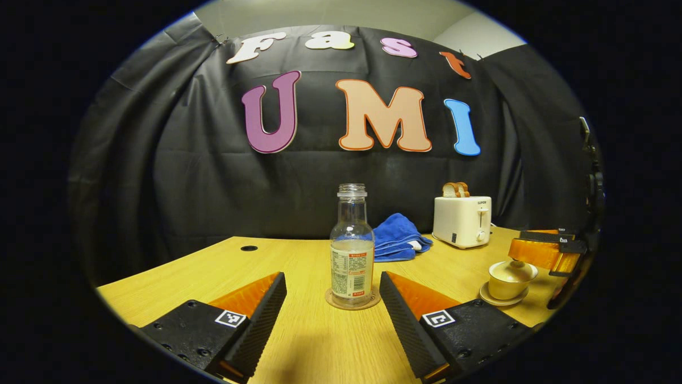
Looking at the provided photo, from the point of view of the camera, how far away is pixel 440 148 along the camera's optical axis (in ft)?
1.967

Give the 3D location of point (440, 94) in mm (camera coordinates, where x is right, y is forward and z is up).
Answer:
(428, 591, 475)

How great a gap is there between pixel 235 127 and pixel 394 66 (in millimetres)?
711

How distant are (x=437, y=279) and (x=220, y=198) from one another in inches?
29.13

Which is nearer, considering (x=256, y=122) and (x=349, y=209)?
(x=349, y=209)

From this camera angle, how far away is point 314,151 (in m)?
0.587

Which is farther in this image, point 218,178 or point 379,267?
point 218,178

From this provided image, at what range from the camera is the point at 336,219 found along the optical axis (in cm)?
59.1

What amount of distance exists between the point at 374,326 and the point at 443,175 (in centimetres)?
60.9

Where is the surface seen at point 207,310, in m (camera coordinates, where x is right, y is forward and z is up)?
(-0.069, 0.055, -0.070)

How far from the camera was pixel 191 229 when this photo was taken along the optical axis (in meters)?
0.559

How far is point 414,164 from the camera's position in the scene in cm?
59.8

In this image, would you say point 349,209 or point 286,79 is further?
point 286,79

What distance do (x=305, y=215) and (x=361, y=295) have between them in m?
0.418

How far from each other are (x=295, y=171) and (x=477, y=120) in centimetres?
82.0

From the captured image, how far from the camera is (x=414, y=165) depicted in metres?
0.598

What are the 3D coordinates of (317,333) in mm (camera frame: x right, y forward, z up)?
(-26, 156, -193)

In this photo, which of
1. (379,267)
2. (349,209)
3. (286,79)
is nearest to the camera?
(349,209)

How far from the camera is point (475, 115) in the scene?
586 millimetres

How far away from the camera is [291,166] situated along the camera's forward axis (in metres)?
0.594

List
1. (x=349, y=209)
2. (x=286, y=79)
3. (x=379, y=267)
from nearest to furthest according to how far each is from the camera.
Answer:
(x=349, y=209) < (x=379, y=267) < (x=286, y=79)

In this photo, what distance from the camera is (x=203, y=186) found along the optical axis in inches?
22.43

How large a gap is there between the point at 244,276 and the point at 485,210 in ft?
2.036
